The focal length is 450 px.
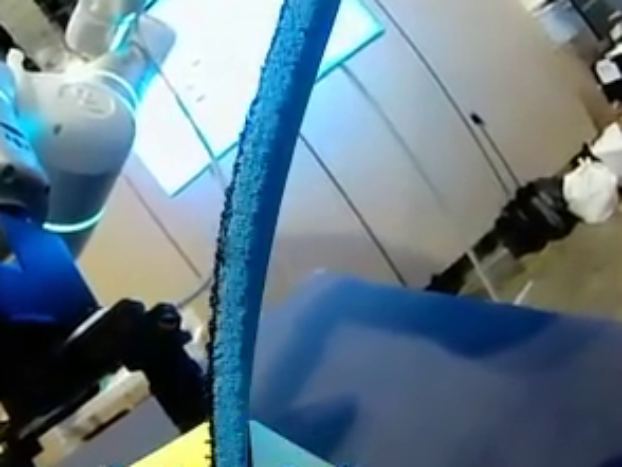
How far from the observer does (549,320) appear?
0.33 metres

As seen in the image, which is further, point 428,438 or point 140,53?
point 140,53

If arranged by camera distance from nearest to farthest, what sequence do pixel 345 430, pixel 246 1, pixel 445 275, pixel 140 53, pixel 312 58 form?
pixel 312 58 < pixel 345 430 < pixel 140 53 < pixel 246 1 < pixel 445 275

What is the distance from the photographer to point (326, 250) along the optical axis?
7.285ft

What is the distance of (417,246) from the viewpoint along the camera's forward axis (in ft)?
7.47

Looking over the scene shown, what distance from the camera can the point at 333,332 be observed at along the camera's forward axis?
0.63 m

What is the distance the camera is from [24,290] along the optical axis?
0.14 metres

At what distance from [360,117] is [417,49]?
524mm

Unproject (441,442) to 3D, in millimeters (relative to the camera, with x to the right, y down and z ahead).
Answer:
(100, 149, 292)

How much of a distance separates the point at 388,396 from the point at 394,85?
2.08m

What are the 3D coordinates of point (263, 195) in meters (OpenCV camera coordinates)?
(-0.007, -0.006, 0.069)

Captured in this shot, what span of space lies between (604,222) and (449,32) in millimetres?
1267

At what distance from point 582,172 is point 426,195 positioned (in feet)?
2.78

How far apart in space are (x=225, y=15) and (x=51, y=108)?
1.45 meters

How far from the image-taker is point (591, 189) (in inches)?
72.72

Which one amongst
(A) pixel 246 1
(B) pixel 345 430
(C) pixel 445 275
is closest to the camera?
(B) pixel 345 430

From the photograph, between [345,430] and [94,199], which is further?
[345,430]

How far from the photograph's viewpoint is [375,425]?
36.1 cm

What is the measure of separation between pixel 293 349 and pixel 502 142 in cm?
209.8

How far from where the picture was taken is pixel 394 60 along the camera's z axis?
221.0cm

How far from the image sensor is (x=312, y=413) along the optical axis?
1.474 feet

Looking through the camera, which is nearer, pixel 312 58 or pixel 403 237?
pixel 312 58

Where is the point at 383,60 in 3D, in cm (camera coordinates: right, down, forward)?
(40.5, -90.0, 220.5)
